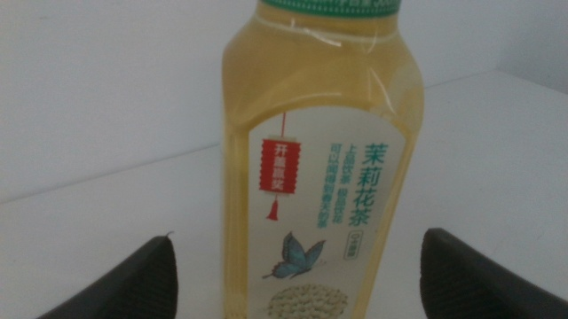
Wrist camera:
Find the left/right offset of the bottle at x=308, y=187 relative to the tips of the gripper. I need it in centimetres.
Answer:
0.2 right
